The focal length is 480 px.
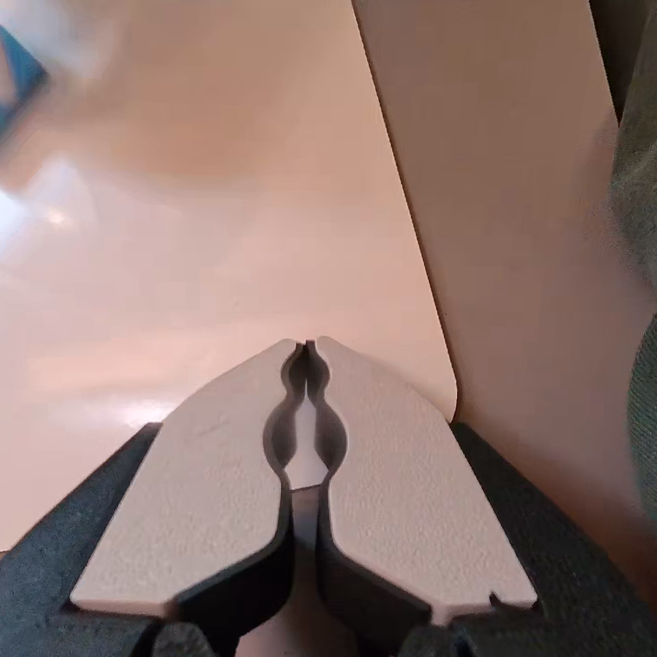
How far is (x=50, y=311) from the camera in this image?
171 millimetres

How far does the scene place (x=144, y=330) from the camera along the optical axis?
0.532 ft

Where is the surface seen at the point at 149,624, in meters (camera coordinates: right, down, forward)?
(-0.023, 0.038, 0.057)

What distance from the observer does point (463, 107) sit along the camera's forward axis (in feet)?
0.534

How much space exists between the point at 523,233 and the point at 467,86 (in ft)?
0.174

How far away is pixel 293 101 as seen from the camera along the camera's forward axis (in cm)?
17.6

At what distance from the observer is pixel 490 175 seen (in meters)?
0.155

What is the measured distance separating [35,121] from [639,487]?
24.2 cm

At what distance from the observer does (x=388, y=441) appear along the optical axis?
9.0 cm

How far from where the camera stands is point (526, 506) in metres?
0.077

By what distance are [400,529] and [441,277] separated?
92 millimetres

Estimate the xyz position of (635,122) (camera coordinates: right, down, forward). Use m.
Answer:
(0.082, -0.053, 0.140)

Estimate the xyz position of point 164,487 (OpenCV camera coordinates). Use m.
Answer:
(-0.028, 0.027, 0.077)

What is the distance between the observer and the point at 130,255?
17.1 centimetres

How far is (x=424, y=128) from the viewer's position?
0.164 m
